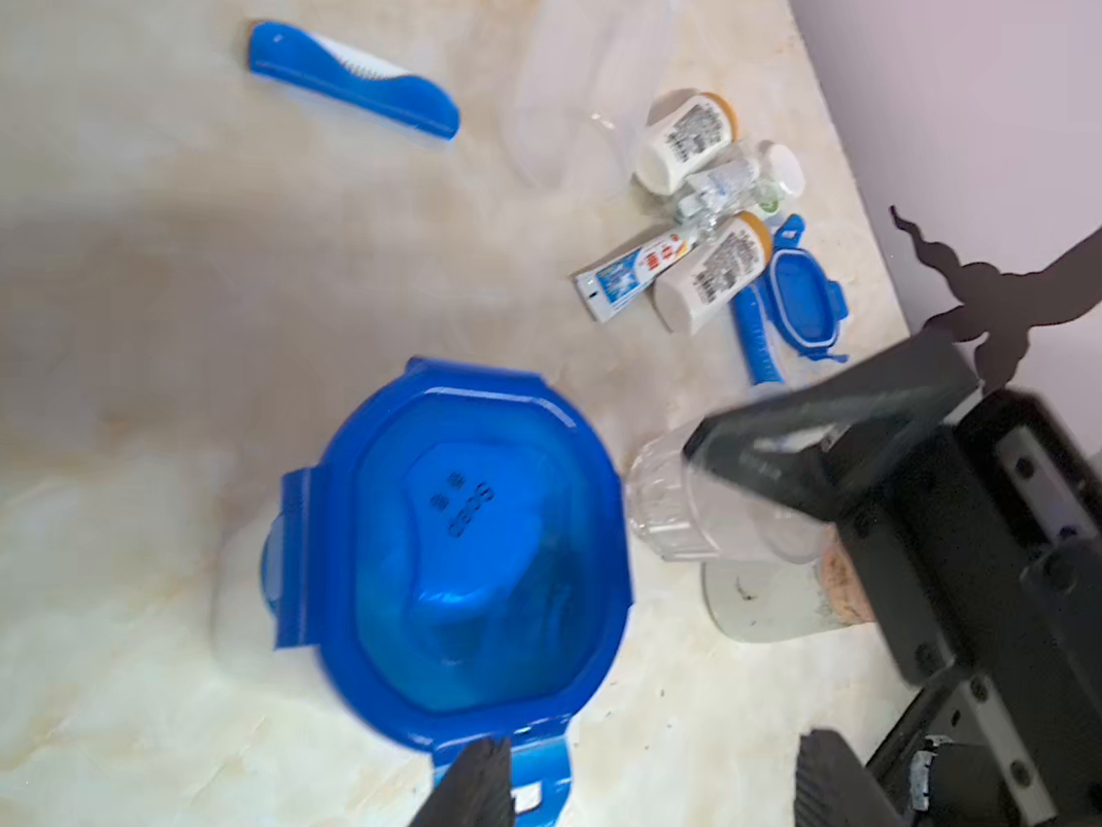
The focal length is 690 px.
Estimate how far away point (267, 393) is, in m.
0.278
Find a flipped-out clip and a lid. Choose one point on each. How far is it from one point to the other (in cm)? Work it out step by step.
Flipped-out clip: pixel (543, 822), depth ~ 15.8 cm
Lid: pixel (473, 541), depth ~ 16.3 cm
Gap across the image ~ 6.2 cm
Depth gap = 16.3 - 15.8 = 0.5 cm
Distance = sqrt(gap across the image**2 + depth gap**2) = sqrt(6.2**2 + 0.5**2) = 6.2 cm
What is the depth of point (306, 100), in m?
0.321
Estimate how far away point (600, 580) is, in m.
0.186
